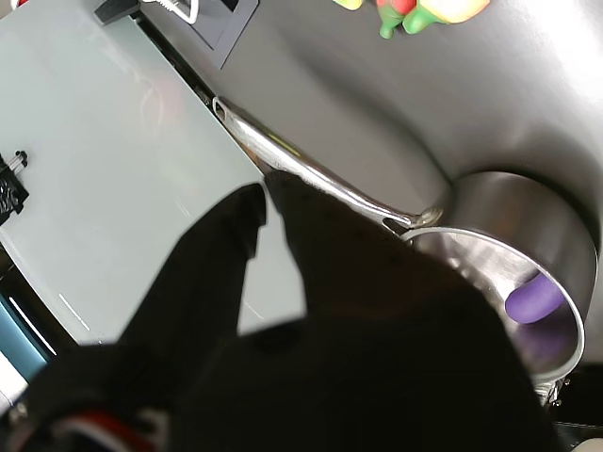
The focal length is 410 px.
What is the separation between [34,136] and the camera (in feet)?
1.465

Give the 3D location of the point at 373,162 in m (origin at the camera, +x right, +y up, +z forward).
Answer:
(0.092, 0.074, 0.447)

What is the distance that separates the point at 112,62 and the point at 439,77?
463 millimetres

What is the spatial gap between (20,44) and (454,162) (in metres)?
0.607

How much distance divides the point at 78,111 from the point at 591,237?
0.633m

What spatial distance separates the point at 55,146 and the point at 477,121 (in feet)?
1.658

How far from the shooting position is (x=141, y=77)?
0.544 metres

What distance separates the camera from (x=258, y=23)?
41.4 centimetres

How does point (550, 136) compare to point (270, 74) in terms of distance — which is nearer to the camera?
point (550, 136)

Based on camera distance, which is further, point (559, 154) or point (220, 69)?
point (220, 69)

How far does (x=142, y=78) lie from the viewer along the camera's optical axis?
1.786ft

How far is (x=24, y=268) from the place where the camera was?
430 mm

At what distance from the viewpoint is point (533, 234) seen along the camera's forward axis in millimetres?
250

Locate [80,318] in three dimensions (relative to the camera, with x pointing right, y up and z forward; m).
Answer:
(-0.279, -0.119, 0.466)

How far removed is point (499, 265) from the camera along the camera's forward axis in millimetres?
388

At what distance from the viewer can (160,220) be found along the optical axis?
0.538 meters

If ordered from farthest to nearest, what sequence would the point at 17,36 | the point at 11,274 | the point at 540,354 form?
1. the point at 11,274
2. the point at 17,36
3. the point at 540,354

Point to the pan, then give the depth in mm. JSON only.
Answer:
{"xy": [528, 273], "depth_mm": 367}
